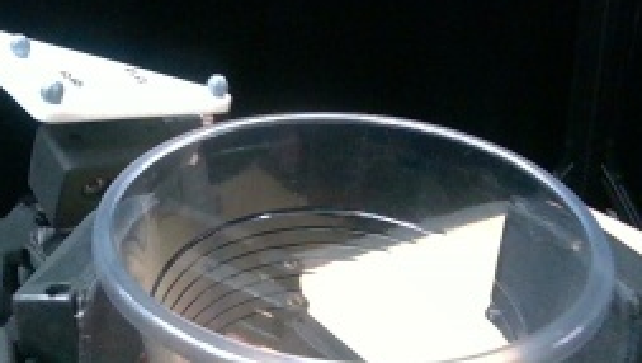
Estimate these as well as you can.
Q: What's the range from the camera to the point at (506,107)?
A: 125.9 centimeters
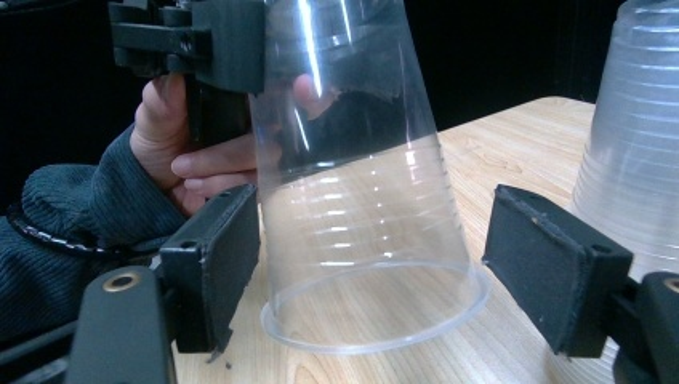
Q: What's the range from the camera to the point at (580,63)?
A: 116.6 centimeters
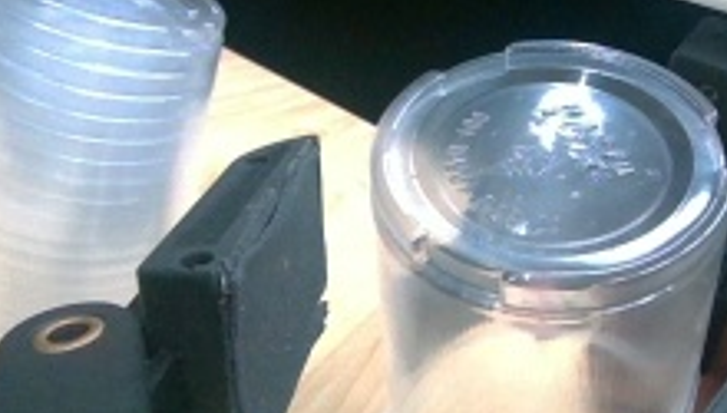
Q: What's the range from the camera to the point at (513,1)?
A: 108.8 centimeters
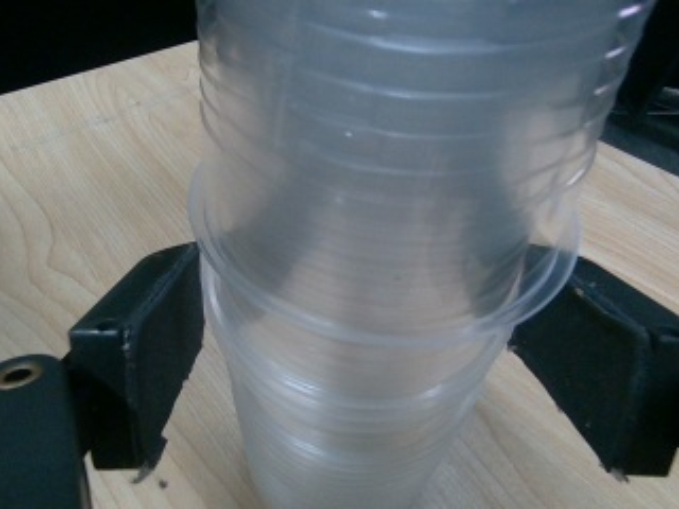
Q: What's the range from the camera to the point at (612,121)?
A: 153.7 centimeters
